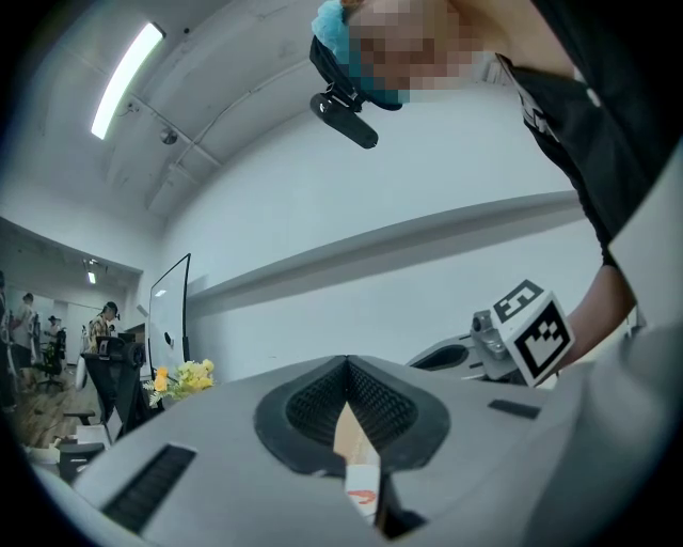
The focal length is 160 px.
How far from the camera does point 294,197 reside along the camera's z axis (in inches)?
34.03

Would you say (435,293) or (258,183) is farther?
(258,183)

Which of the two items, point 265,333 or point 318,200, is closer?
point 318,200

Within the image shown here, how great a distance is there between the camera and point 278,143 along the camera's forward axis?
1109mm

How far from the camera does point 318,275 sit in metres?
0.854

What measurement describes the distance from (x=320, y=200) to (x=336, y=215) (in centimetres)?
14.8

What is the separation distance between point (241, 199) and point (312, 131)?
0.759 meters

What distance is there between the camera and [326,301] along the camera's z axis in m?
0.812

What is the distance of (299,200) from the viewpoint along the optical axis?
84.2cm

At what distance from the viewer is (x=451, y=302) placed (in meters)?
0.624

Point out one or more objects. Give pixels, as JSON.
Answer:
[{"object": "shrimp", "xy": [363, 499]}]

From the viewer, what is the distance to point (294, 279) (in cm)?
89.8

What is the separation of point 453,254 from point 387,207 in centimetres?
37.1

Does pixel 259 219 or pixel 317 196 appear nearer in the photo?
pixel 317 196

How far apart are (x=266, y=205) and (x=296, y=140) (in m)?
0.643

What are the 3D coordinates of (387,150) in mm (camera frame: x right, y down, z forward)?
(249, -693, 751)

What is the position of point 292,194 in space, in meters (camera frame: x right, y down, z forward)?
(-0.297, -0.469, 0.872)

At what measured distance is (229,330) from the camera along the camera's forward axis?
0.996 metres
